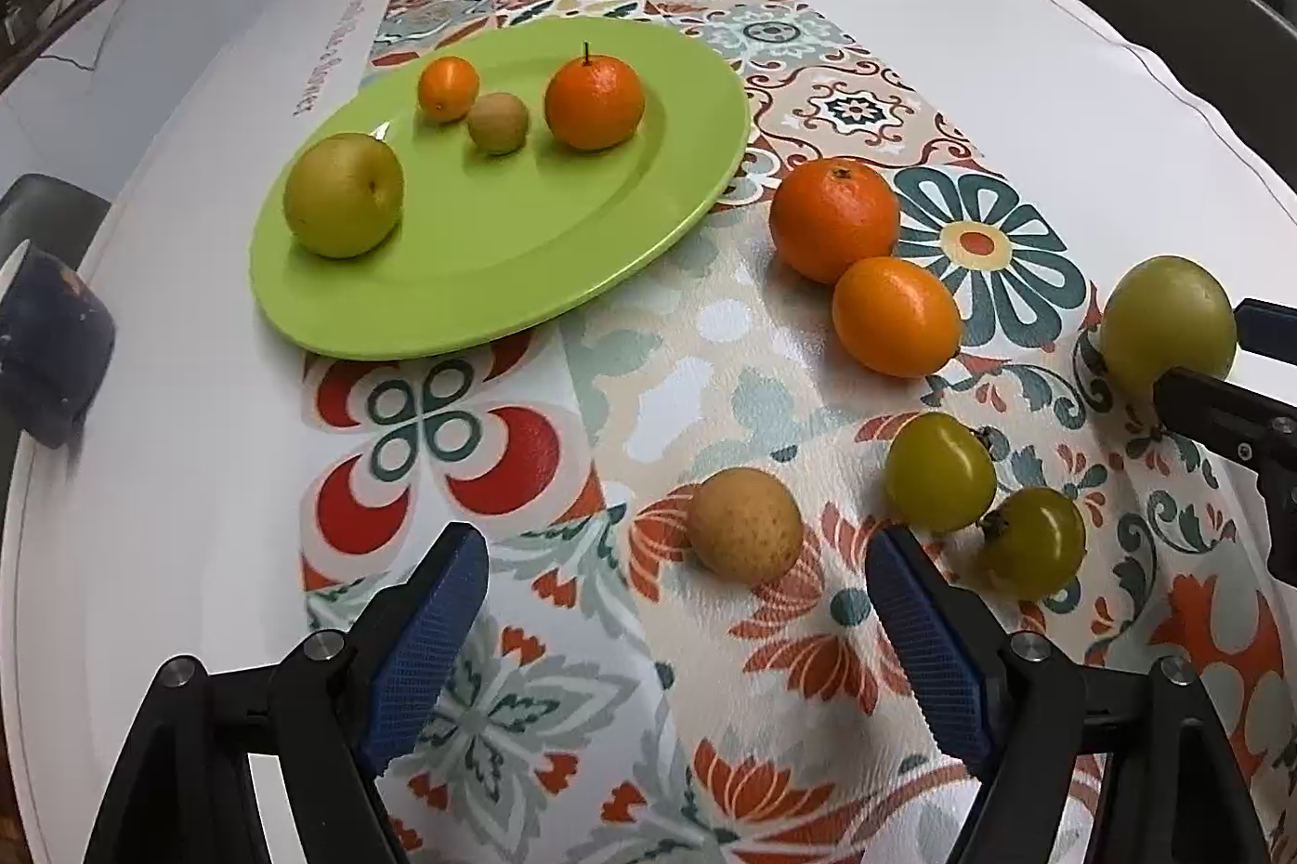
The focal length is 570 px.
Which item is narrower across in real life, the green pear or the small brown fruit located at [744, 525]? The small brown fruit.
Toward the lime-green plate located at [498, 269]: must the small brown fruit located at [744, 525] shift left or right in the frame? Left.
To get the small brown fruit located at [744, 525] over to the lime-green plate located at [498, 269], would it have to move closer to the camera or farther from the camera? Farther.
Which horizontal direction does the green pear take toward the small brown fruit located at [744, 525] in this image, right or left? Right.
